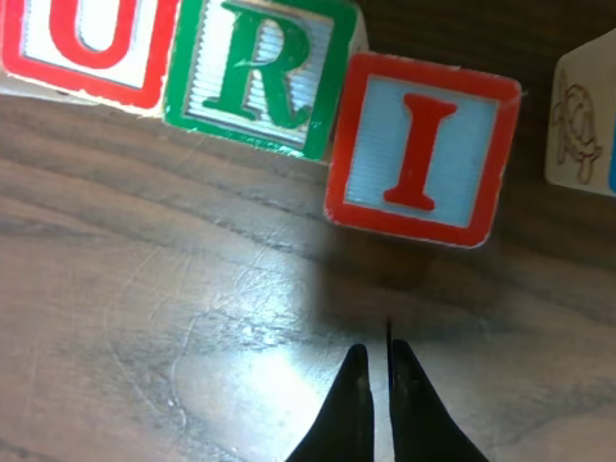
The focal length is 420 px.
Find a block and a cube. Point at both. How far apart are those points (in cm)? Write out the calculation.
Block: pixel (426, 127), depth ≈ 7.2 cm
Cube: pixel (263, 51), depth ≈ 7.1 cm
Difference across the image ≈ 3.1 cm
Depth difference = 7.2 - 7.1 = 0.1 cm
Total distance = √(difference across the image² + depth difference²) = √(3.1² + 0.1²) = 3.1 cm
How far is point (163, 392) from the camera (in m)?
0.118
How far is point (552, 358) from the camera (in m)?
0.111
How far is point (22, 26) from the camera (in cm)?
7.2
